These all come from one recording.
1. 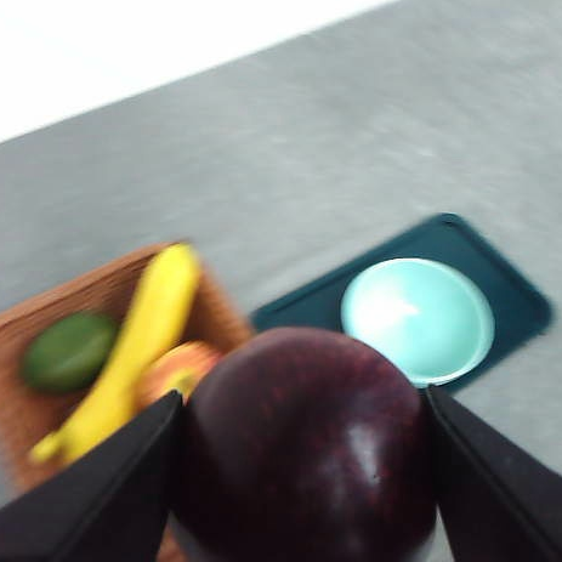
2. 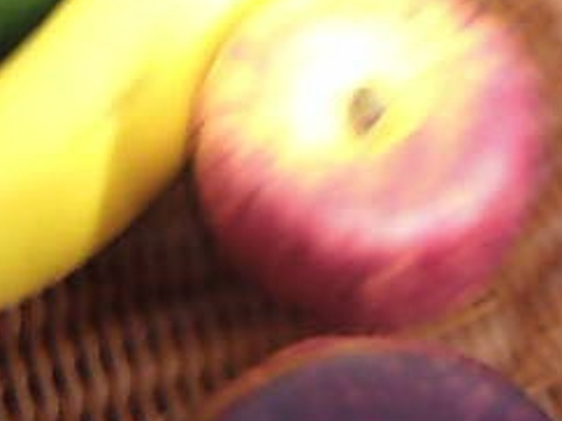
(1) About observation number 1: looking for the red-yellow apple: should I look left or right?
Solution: left
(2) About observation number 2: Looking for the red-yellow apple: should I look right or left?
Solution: right
